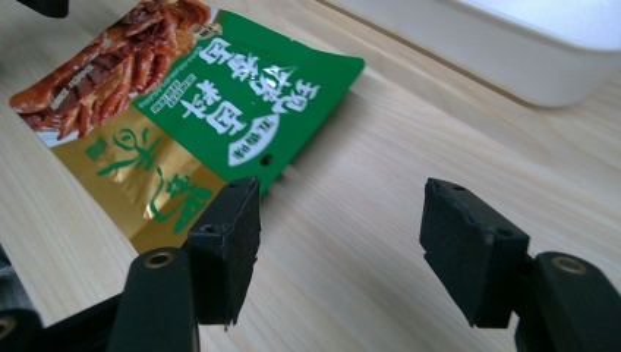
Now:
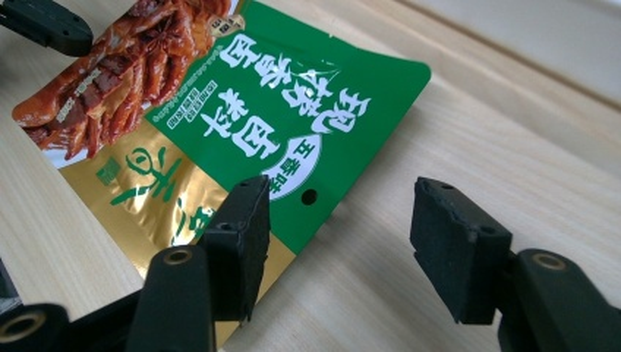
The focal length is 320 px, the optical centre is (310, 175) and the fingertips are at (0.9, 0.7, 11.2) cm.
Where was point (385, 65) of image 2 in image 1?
[333, 61]
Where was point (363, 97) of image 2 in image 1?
[314, 85]
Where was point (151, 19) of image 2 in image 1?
[141, 26]
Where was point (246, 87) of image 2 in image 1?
[220, 79]
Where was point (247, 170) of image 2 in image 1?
[218, 144]
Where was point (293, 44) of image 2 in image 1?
[261, 46]
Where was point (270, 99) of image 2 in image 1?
[239, 88]
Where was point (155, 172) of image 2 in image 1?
[139, 148]
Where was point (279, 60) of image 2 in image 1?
[248, 58]
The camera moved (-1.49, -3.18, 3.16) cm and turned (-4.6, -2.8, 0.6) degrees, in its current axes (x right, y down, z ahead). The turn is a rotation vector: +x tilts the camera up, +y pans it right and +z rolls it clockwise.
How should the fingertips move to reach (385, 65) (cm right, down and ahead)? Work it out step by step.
In image 1: (333, 61)
Lens distortion: small
With the camera's turn undone = (333, 61) rotated by (4.6, 2.8, -0.6) degrees = (348, 30)
Parallax in x = 348 - 385 = -37 px
Pixels from centre = 348 - 310 = 38 px
Depth = (focal length * move right - pixels from centre * move ahead) / parallax = (320 * (-1.49) - 38 * 3.16) / (-37) = (-476.8 - 120.08) / (-37) = -596.88 / (-37) = 16.1 cm
Right of the camera = (x - centre x) * depth / focal length = (385 - 310) * 16.1 / 320 = 3.8 cm
Down from the camera = (y - centre y) * depth / focal length = (65 - 175) * 16.1 / 320 = -5.5 cm
Offset = (right, down, depth) - fingertips = (3.8, -5.5, 16.1) - (0.9, 0.7, 11.2) = (2.9, -6.2, 4.9) cm
Would closing now pinch that exact spot? no
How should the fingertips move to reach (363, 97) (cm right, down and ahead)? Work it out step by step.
In image 1: (314, 85)
Lens distortion: small
With the camera's turn undone = (314, 85) rotated by (4.6, 2.8, -0.6) degrees = (329, 56)
Parallax in y = 56 - 97 = -41 px
Pixels from centre = 56 - 175 = -119 px
Depth = (focal length * move down - pixels from centre * move ahead) / parallax = (320 * (-3.18) - (-119) * 3.16) / (-41) = (-1017.6 - (-376.04)) / (-41) = -641.56 / (-41) = 15.6 cm
Right of the camera = (x - centre x) * depth / focal length = (363 - 310) * 15.6 / 320 = 2.6 cm
Down from the camera = (y - centre y) * depth / focal length = (97 - 175) * 15.6 / 320 = -3.8 cm
Offset = (right, down, depth) - fingertips = (2.6, -3.8, 15.6) - (0.9, 0.7, 11.2) = (1.7, -4.5, 4.4) cm
Would closing now pinch that exact spot? no
